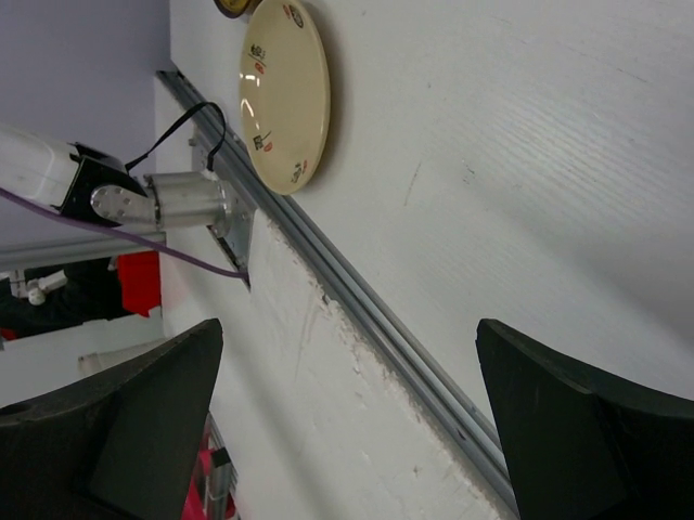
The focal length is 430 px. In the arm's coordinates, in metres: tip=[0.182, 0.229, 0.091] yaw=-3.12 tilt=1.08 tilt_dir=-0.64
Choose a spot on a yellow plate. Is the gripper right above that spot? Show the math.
Yellow plate: pixel (285, 81)
Where the gripper would land: (522, 278)
Gap right in the image ≈ -0.223 m
Gap up in the image ≈ 0.114 m
Image right, in the arm's axes = (cos(yaw), sin(yaw)) = (cos(-3.12), sin(-3.12)) = (-1.000, -0.022)
Image up, in the arm's axes = (-sin(yaw), cos(yaw)) = (0.022, -1.000)
Move = gap right · image right + gap up · image up = -0.223 · (-1.000, -0.022) + 0.114 · (0.022, -1.000) = (0.226, -0.109) m
Target = tip + move = (0.182, 0.229) + (0.226, -0.109) = (0.408, 0.120) m
Distance to move = √(0.226² + (-0.109)²) = 0.251 m
Lined up (within 0.02 m)? 0.251 ≥ 0.02, so no
